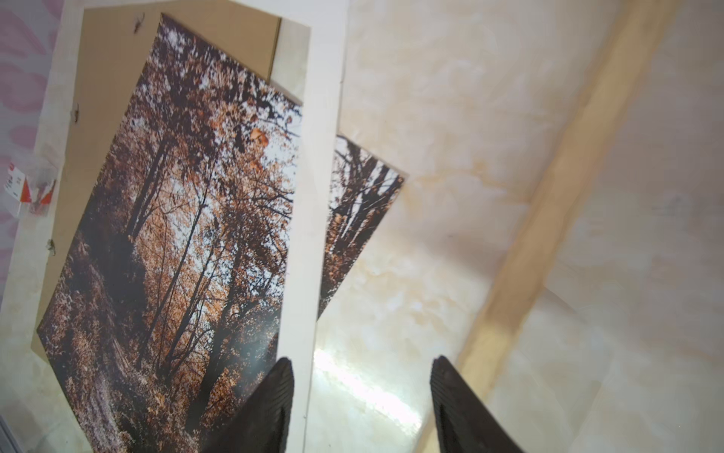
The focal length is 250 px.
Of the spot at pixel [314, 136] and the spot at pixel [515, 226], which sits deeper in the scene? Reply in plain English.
My answer is the spot at pixel [314, 136].
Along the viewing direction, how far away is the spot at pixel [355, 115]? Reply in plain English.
It's about 6.9 in away.
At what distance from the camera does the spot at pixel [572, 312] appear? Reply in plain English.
5.1 in or so.
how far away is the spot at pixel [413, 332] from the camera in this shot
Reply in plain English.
Maybe 6.2 in.
